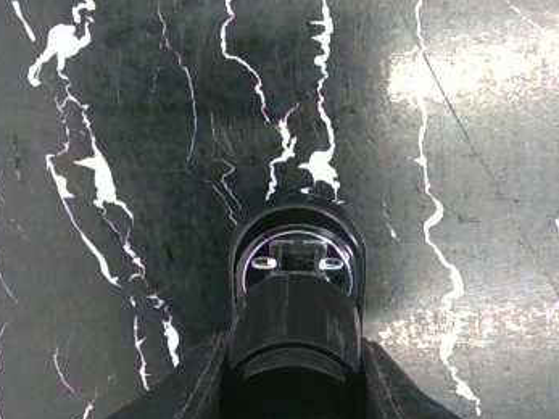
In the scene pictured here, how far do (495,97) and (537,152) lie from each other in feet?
0.07

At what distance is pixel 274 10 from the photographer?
0.18m

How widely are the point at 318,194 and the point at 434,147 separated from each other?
0.04 metres

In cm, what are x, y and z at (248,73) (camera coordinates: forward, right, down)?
(18.3, -0.8, -3.8)

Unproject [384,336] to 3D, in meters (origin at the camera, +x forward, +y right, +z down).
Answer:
(0.194, 0.033, 0.040)

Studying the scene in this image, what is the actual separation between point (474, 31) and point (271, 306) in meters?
0.10

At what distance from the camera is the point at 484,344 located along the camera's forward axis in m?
0.19

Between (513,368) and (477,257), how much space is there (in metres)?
0.04

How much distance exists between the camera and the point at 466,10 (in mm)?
175

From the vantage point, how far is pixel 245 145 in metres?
0.19

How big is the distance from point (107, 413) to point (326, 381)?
121 millimetres

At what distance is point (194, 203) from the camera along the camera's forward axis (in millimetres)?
192

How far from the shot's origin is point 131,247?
196mm

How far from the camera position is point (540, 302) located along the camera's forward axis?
0.19m

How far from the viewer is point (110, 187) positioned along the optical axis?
0.633 ft

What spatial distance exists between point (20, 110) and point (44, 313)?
63mm

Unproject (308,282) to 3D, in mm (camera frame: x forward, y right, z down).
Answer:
(134, 6, 16)

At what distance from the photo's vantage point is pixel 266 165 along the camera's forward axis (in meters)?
0.19
